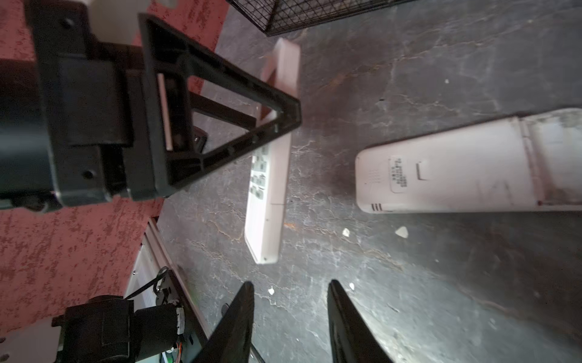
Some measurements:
fingertip-to-remote @ (269, 169) distance (centimetres) = 6.7
